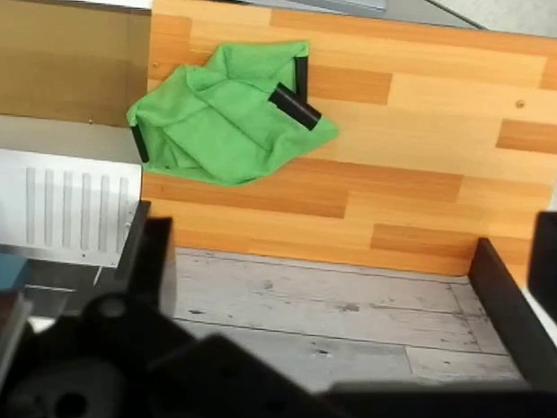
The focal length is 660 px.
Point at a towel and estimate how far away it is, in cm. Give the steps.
Pixel: (222, 116)
Endpoints: (209, 58), (252, 181)
Size in pixels = sqrt((252 - 209)^2 + (181 - 58)^2) = 130 px
Physical size: about 11.4 cm
Distance = focal length * physical size / size in pixels = 660 * 11.4 / 130 = 57.9 cm
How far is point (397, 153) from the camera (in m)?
0.604
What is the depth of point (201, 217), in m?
0.639
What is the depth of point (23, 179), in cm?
66.0
